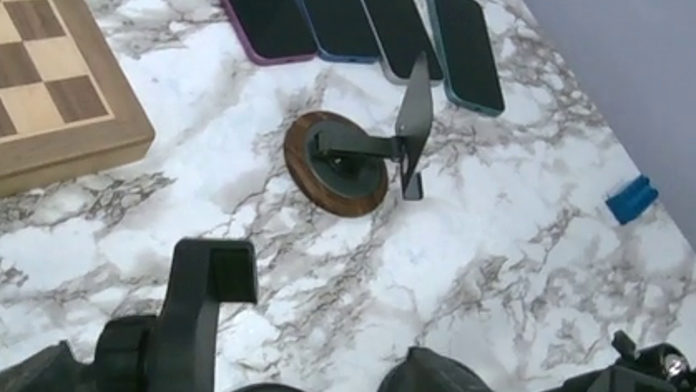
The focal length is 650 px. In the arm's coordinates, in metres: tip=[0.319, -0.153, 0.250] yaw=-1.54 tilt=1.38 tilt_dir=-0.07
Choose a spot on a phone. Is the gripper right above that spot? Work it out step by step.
Phone: pixel (271, 29)
Where the gripper would land: (208, 386)
Error right in the image ≈ 0.117 m
Error up in the image ≈ 0.378 m
Image right, in the arm's axes = (cos(yaw), sin(yaw)) = (cos(-1.54), sin(-1.54)) = (0.031, -1.000)
Image up, in the arm's axes = (-sin(yaw), cos(yaw)) = (1.000, 0.031)
Move = error right × image right + error up × image up = 0.117 × (0.031, -1.000) + 0.378 × (1.000, 0.031) = (0.382, -0.105) m
New position = tip + move = (0.319, -0.153) + (0.382, -0.105) = (0.701, -0.258) m
Distance to move = √(0.382² + (-0.105)²) = 0.396 m
Lined up (within 0.02 m)? 0.396 ≥ 0.02, so no
